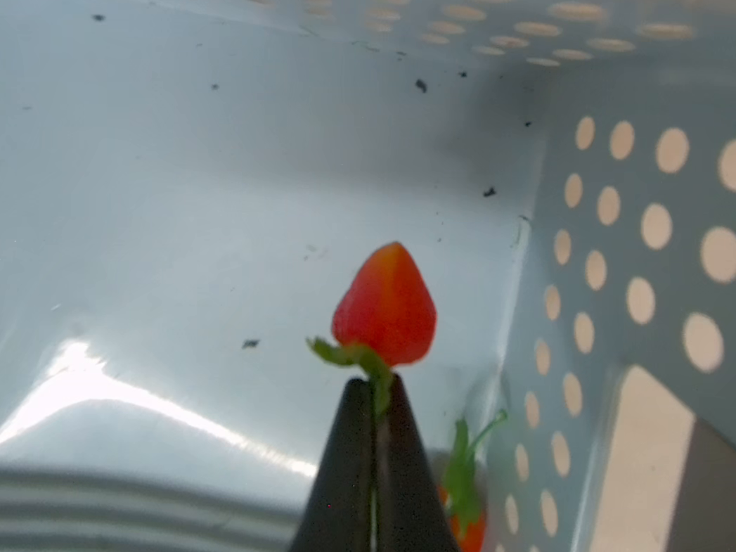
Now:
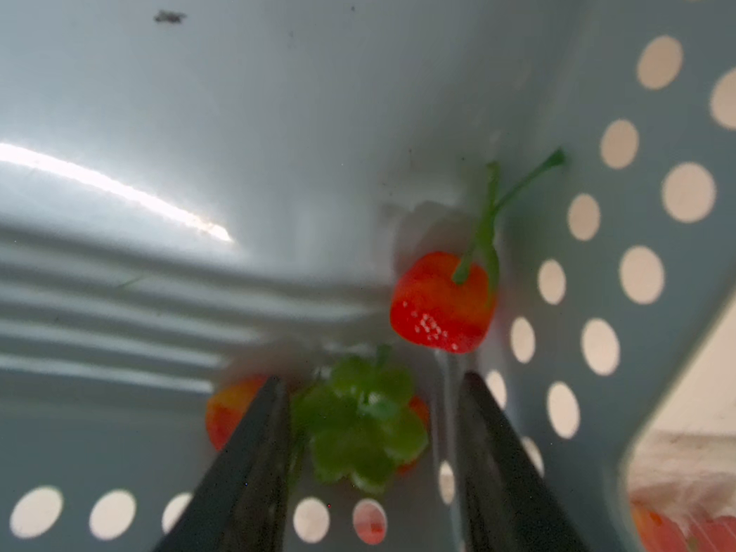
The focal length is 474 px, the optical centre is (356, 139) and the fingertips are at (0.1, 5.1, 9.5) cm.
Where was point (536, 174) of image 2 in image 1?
[497, 426]
